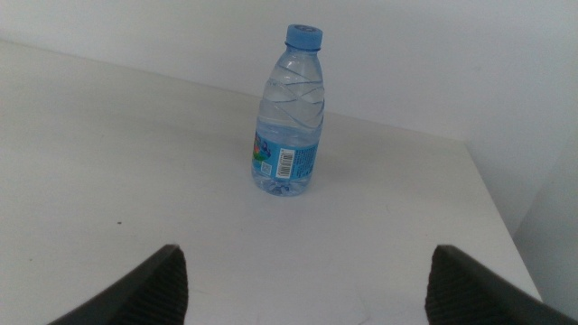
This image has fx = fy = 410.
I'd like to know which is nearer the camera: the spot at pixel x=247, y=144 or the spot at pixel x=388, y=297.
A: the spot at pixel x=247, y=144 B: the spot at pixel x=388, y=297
B
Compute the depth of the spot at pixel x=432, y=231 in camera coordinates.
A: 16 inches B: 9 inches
A
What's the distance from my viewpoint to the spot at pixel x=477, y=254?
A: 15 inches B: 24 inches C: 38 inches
A
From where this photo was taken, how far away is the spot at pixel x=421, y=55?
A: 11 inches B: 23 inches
B
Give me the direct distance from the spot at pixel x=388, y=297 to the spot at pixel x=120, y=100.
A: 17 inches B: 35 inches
A
